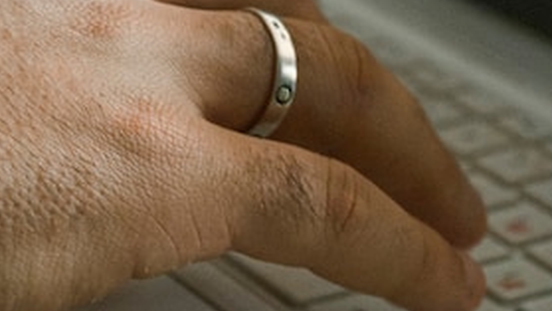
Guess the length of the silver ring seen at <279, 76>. close to 0.8 inches
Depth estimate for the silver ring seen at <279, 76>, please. Depth: 16.7 inches.
